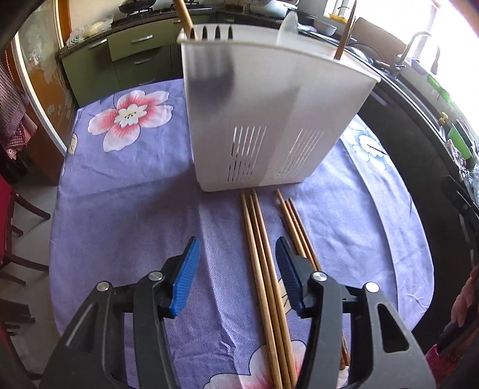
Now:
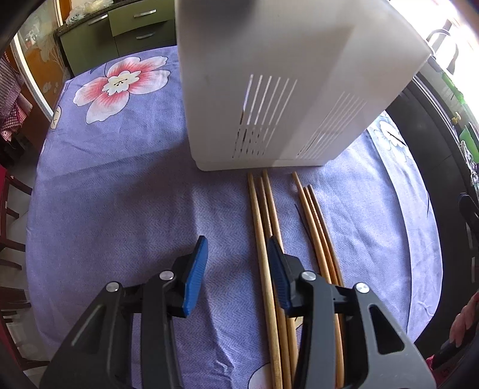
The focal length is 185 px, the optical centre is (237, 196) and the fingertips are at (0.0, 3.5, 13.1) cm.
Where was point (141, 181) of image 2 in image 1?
[158, 199]
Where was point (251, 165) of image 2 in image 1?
[243, 186]
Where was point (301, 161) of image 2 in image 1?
[281, 180]
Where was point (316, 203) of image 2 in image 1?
[296, 212]
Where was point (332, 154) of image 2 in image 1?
[307, 172]
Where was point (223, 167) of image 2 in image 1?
[221, 188]
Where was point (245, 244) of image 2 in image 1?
[240, 245]
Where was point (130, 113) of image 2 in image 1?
[142, 144]
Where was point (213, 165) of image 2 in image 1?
[214, 187]
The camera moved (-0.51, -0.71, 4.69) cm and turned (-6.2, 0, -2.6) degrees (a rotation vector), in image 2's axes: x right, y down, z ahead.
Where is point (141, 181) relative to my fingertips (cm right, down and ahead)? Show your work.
Same point in image 1: (158, 199)
Lens distortion: too large to triangulate
Estimated depth ≈ 14.2 cm
Right of the camera ≈ -8.2 cm
Down from the camera ≈ -1.3 cm
Offset = (right, down, depth) − fingertips = (-8.2, -1.3, 14.2) − (0.0, 3.5, 13.1) = (-8.2, -4.8, 1.1) cm
Between the fingers? no
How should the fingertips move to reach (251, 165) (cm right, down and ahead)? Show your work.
Same point in image 1: (243, 186)
Lens distortion: small
Without the rotation = (243, 186) rotated by (6.2, 0, 2.6) degrees = (244, 166)
Parallax in x = 244 − 251 = -7 px, too small to triangulate
Estimated depth ≈ 15.2 cm
Right of the camera = (x − centre x) × depth ÷ focal length = (251 − 237) × 15.2 ÷ 185 = 1.2 cm
Down from the camera = (y − centre y) × depth ÷ focal length = (165 − 196) × 15.2 ÷ 185 = -2.5 cm
Offset = (right, down, depth) − fingertips = (1.2, -2.5, 15.2) − (0.0, 3.5, 13.1) = (1.2, -6.0, 2.1) cm
Between the fingers? no
